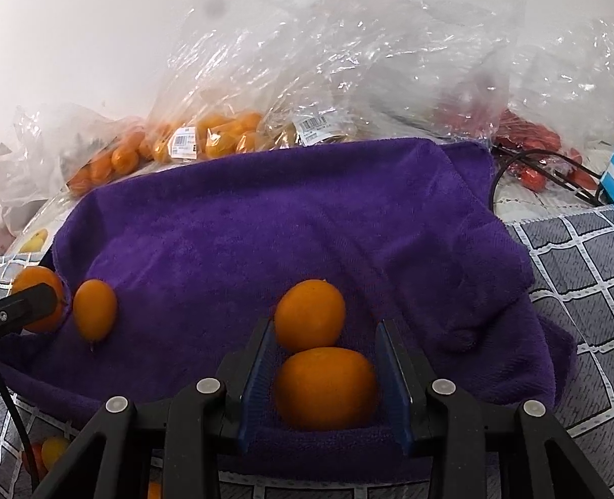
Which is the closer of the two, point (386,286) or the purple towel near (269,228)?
point (386,286)
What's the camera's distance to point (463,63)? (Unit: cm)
18.2
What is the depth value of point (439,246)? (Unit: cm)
17.2
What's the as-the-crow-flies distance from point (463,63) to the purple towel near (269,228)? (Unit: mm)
193
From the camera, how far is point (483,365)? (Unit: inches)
4.5
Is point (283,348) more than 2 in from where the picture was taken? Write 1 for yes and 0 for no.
1
